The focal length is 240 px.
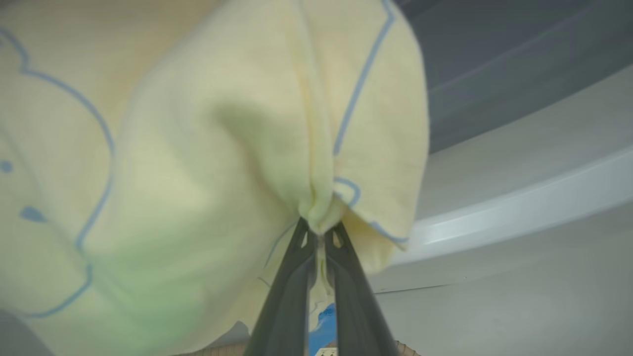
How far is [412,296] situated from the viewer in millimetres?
360
